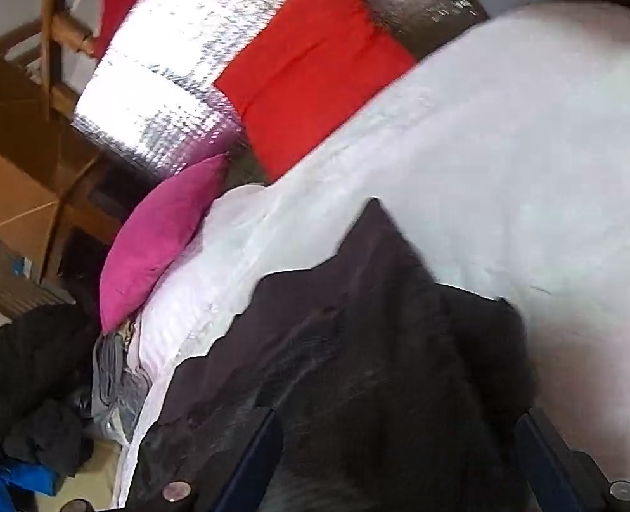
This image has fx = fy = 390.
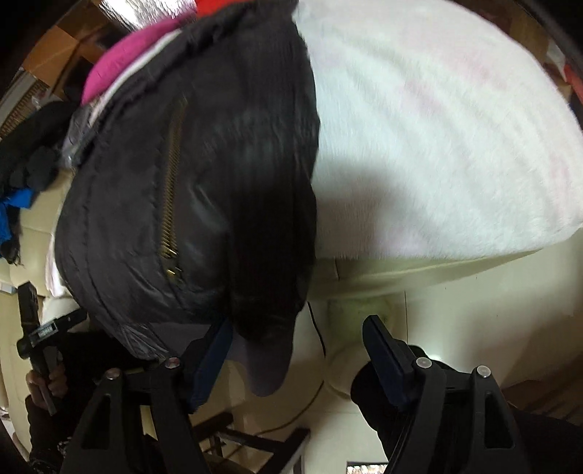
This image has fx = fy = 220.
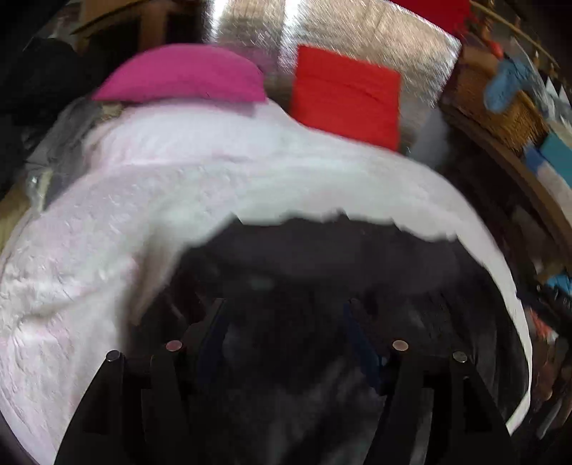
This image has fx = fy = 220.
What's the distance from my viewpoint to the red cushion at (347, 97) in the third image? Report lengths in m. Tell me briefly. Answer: Close to 0.575 metres.
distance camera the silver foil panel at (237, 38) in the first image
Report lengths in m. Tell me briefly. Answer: It's 0.876 metres away.
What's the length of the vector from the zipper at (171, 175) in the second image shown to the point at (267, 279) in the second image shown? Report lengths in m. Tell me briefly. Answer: approx 0.089 metres
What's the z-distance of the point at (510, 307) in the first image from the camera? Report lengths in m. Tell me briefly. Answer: Somewhere near 0.193 metres.
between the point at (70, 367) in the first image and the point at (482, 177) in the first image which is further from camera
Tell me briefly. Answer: The point at (70, 367) in the first image is the farther one.
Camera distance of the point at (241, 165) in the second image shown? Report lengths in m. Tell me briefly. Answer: It's about 0.098 metres away.
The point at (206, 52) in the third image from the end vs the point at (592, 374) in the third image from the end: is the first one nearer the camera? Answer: no
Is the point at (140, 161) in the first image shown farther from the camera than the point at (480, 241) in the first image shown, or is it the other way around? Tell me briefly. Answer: The point at (140, 161) in the first image shown, by depth.
